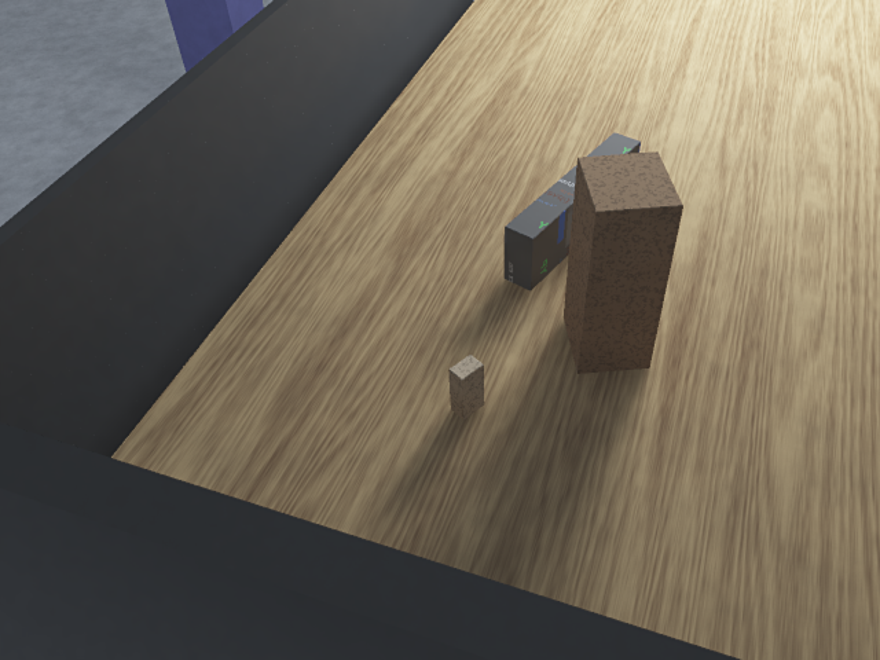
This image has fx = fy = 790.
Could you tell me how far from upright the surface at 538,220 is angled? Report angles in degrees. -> 89
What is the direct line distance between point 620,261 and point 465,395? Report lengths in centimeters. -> 19.2
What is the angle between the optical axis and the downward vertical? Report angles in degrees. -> 45
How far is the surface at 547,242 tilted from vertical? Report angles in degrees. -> 0
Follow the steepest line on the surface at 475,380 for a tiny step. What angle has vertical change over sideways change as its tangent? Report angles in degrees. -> 89
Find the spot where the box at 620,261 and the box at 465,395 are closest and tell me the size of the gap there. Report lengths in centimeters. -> 10.5
